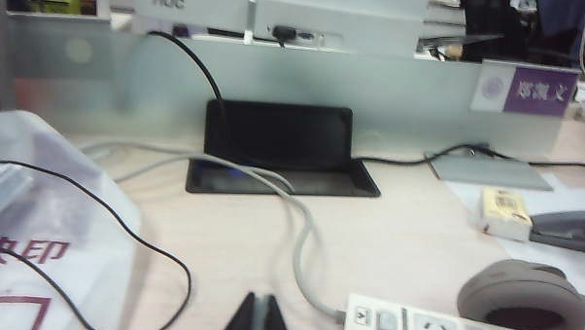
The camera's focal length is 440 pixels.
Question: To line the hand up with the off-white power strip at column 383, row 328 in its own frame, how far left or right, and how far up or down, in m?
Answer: right: 0.069 m, down: 0.225 m

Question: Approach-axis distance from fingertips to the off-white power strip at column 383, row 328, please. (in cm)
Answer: 16.0 cm

